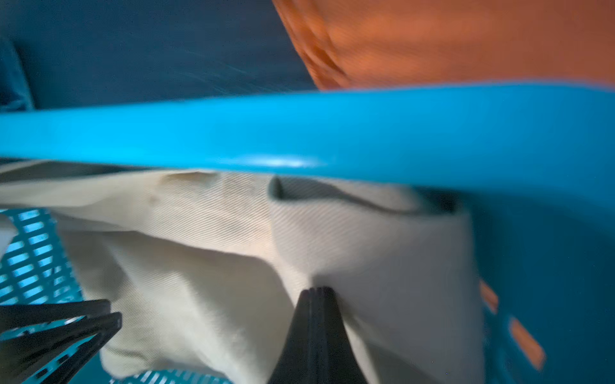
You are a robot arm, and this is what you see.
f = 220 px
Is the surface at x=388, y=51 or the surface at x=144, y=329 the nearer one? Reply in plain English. I'd say the surface at x=388, y=51.
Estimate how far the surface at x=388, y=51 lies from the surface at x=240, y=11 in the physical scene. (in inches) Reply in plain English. Approximately 3.8 inches.
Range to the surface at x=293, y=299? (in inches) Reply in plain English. 4.3 inches from the camera.
